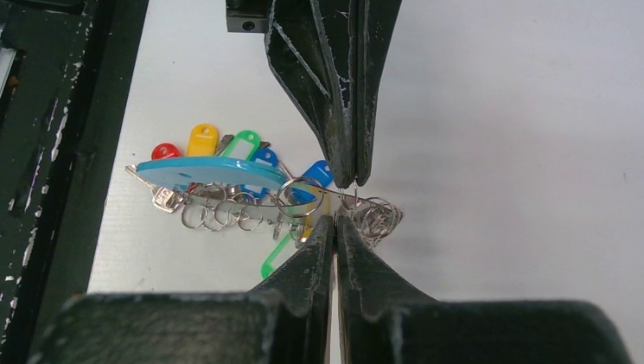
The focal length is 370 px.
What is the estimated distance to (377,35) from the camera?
145 mm

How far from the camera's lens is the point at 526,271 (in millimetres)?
342

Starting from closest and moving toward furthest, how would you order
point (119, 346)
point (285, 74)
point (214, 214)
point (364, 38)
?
point (119, 346) < point (364, 38) < point (285, 74) < point (214, 214)

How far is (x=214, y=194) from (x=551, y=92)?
0.40m

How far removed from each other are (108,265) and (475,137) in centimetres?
35.4

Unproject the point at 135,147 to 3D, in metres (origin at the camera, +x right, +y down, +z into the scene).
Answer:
(-0.154, -0.029, 0.313)

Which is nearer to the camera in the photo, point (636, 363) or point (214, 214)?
point (214, 214)

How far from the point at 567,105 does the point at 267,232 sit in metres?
0.38

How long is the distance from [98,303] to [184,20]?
386 millimetres

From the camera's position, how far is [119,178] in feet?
0.99

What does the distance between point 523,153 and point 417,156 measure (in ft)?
0.41

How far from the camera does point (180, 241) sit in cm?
29.5

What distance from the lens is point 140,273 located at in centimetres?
28.2

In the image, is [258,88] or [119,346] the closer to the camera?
[119,346]

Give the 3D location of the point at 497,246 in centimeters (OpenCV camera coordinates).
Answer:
(16.8, 6.2, 34.6)

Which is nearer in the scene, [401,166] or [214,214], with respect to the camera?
[214,214]

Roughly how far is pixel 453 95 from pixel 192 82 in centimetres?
26.7

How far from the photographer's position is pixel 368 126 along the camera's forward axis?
0.502 feet

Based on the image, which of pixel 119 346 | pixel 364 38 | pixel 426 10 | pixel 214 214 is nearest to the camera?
pixel 119 346

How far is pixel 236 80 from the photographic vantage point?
35.3cm

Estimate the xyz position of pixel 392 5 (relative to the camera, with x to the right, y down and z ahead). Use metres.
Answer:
(0.028, -0.069, 0.143)

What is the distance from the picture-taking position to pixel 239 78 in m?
0.35

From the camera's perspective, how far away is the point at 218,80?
1.144ft
